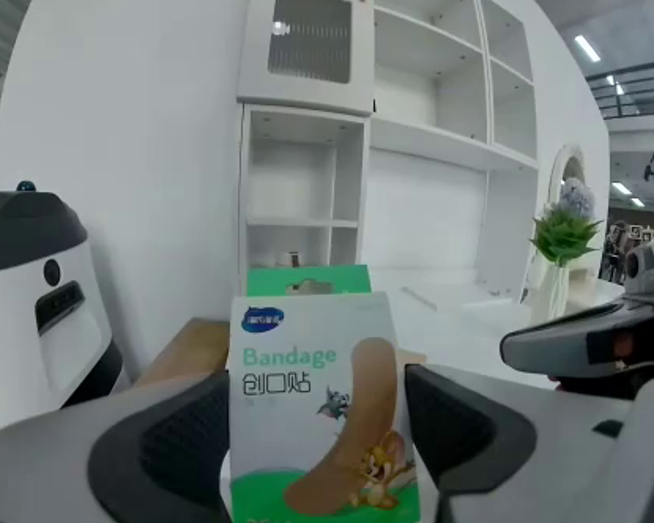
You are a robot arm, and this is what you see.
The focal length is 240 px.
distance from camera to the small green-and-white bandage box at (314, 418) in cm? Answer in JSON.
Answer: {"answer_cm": 7.6}
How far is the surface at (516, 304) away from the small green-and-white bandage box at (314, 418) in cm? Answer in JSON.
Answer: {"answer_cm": 103.1}
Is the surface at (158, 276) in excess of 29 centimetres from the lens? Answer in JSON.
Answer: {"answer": true}
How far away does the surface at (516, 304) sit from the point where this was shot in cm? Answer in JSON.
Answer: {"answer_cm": 78.8}
